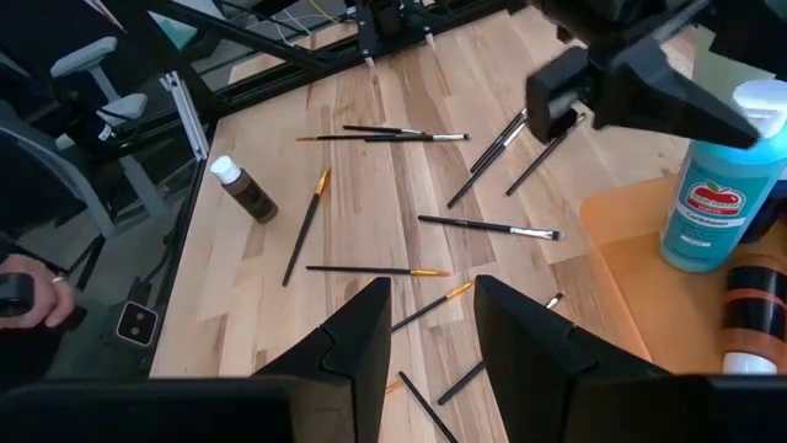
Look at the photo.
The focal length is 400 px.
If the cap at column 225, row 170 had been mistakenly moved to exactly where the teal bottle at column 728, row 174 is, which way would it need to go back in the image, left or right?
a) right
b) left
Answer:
b) left
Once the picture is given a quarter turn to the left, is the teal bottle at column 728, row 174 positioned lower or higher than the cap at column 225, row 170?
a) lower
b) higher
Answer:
b) higher
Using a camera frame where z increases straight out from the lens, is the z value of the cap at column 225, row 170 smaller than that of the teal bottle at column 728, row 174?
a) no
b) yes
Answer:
a) no
